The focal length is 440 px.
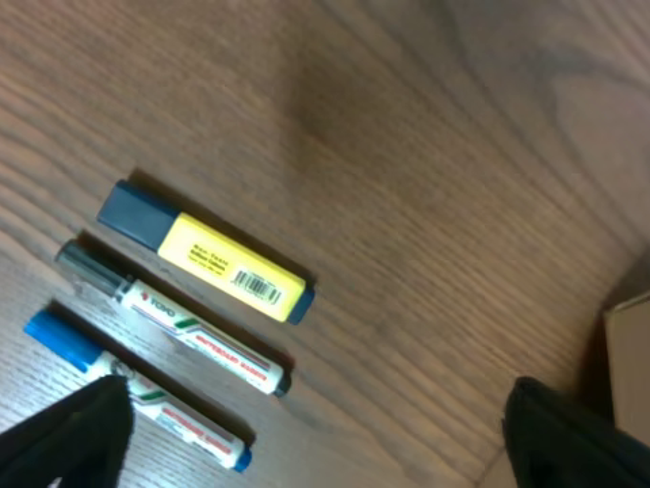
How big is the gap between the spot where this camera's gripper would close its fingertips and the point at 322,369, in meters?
0.167

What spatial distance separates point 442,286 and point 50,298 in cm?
21.8

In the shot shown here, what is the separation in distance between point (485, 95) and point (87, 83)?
21.6 centimetres

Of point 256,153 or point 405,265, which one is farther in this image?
point 405,265

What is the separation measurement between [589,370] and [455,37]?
226mm

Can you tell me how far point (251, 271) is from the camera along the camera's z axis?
22.8 centimetres

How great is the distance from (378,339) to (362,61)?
15.8 cm

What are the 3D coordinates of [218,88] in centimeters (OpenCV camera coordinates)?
(-5.6, -8.2, 23.0)

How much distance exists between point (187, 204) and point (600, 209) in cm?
24.9

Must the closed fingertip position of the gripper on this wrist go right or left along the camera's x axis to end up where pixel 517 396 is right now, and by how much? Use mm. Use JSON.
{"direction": "right", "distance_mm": 43}

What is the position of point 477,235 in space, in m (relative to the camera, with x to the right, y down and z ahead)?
(0.090, -0.005, 0.264)

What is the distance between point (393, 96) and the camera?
0.804ft

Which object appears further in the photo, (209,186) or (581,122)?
(581,122)

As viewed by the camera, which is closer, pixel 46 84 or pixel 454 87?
pixel 46 84

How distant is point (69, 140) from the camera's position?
22.1cm

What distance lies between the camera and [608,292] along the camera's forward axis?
284mm

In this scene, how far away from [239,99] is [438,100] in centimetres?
11.1

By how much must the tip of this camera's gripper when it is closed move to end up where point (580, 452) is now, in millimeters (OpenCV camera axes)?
(43, -1, -25)

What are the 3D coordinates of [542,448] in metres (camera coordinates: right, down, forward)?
(0.040, 0.038, 0.081)

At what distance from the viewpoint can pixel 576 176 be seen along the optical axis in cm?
27.0

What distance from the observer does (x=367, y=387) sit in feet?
0.866

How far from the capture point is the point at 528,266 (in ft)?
0.892

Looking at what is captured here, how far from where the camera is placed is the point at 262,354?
25.1cm

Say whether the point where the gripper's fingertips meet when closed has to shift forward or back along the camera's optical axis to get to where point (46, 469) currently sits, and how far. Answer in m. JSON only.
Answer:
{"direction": "back", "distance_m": 0.029}

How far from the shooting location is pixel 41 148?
0.718 ft
